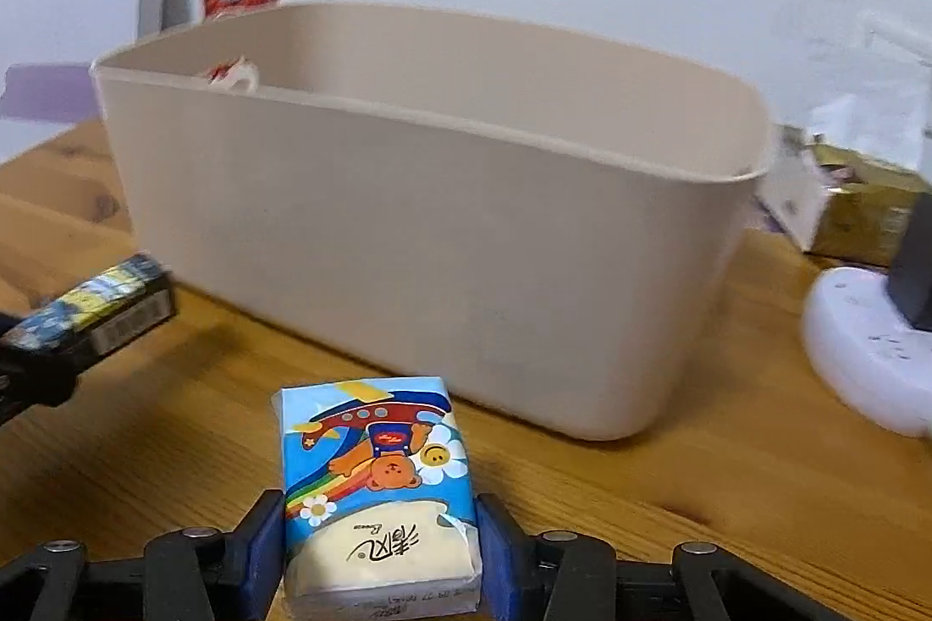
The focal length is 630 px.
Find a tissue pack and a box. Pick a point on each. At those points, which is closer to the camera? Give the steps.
Tissue pack: pixel (380, 521), depth ≈ 12.6 cm
Box: pixel (841, 204), depth ≈ 32.6 cm
Depths: 12.6 < 32.6
Answer: tissue pack
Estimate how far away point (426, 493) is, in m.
0.130
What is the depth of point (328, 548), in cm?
12.2
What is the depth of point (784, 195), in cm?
38.1
